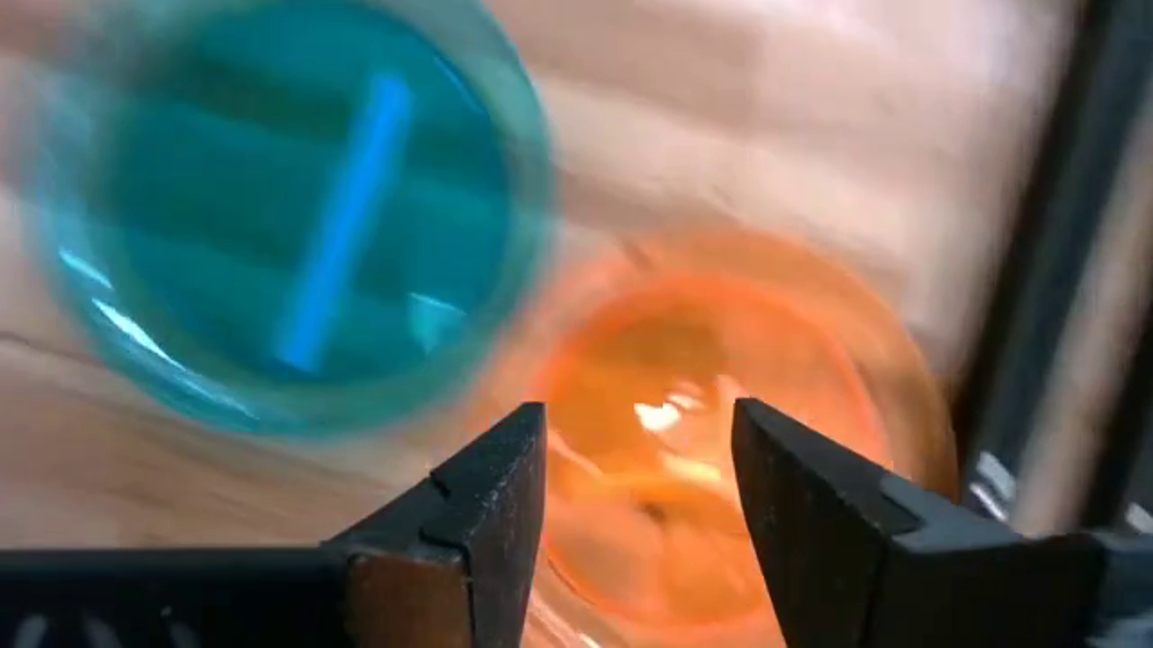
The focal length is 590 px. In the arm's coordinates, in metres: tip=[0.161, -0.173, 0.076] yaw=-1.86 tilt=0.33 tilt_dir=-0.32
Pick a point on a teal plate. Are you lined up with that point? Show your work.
Teal plate: at (271, 218)
Going straight down, the gripper lands at: (619, 369)
Gap right in the image ≈ -0.115 m
Gap up in the image ≈ 0.049 m
Image right, in the arm's axes = (cos(yaw), sin(yaw)) = (cos(-1.86), sin(-1.86)) = (-0.285, -0.958)
Image up, in the arm's axes = (-sin(yaw), cos(yaw)) = (0.958, -0.285)
Move = gap right * image right + gap up * image up = -0.115 * (-0.285, -0.958) + 0.049 * (0.958, -0.285) = (0.080, 0.096) m
Goal = tip + move = (0.161, -0.173) + (0.080, 0.096) = (0.241, -0.077) m
Length of the move = sqrt(0.080^2 + 0.096^2) = 0.125 m
Lined up (within 0.02 m)? 0.125 >= 0.02, so no
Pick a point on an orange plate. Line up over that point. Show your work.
Orange plate: at (692, 369)
Going straight down, the gripper lands at: (619, 369)
Gap right in the image ≈ 0.025 m
Gap up in the image ≈ 0.000 m
Image right, in the arm's axes = (cos(yaw), sin(yaw)) = (cos(-1.86), sin(-1.86)) = (-0.285, -0.958)
Image up, in the arm's axes = (-sin(yaw), cos(yaw)) = (0.958, -0.285)
Move = gap right * image right + gap up * image up = 0.025 * (-0.285, -0.958) + 0.000 * (0.958, -0.285) = (-0.007, -0.024) m
Goal = tip + move = (0.161, -0.173) + (-0.007, -0.024) = (0.154, -0.197) m
Length of the move = sqrt((-0.007)^2 + (-0.024)^2) = 0.025 m
Lined up to begin with (within 0.02 m)? 0.025 >= 0.02, so no
